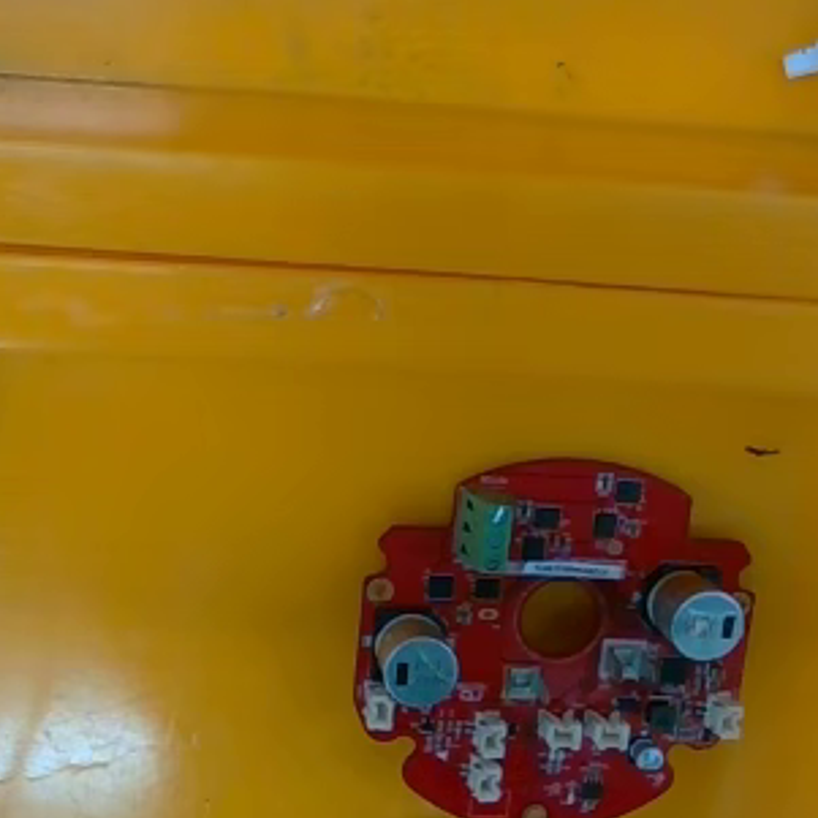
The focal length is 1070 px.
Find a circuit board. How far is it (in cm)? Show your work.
Pixel: (566, 642)
Edges: (359, 628), (744, 661)
Span in the image = sqrt((744 - 359)**2 + (661 - 628)**2) = 386 px
Physical span ~ 9.1 cm
Distance = focal length * physical span / span in the image = 1070 * 9.1 / 386 = 25.2 cm
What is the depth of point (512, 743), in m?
0.249
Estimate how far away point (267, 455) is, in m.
0.236
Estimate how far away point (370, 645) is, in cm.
24.3
